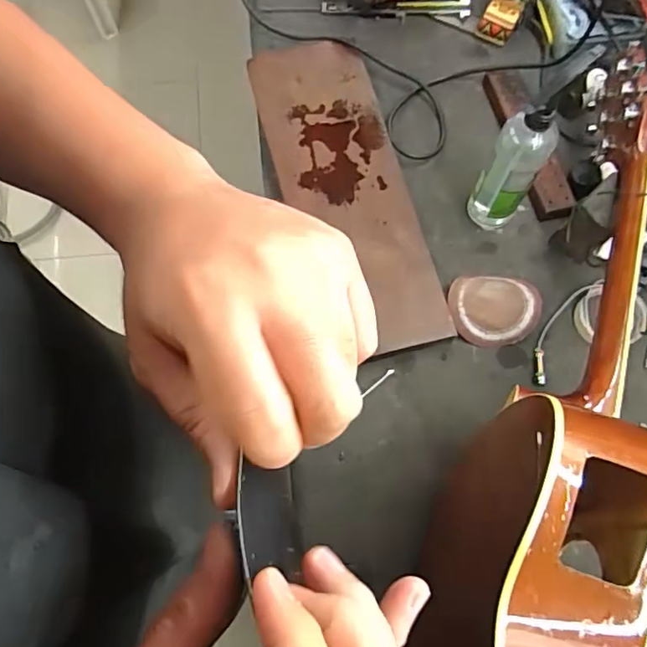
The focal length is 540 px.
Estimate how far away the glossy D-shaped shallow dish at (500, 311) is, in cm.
72.3
